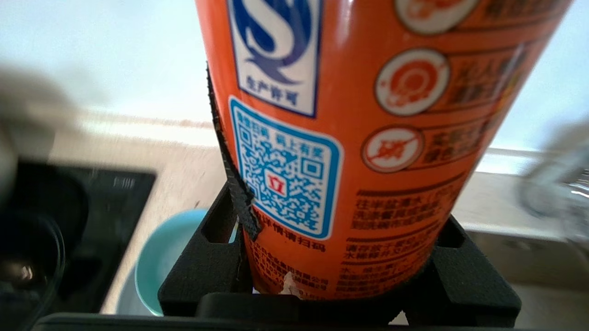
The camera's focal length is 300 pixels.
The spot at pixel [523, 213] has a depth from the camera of 15.7 in.
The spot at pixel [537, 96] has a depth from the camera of 13.5 in.
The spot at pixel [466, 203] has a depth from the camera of 16.1 in.
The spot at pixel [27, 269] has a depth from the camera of 13.9 in.
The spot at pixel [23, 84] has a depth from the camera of 15.9 in.
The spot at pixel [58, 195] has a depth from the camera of 16.3 in.
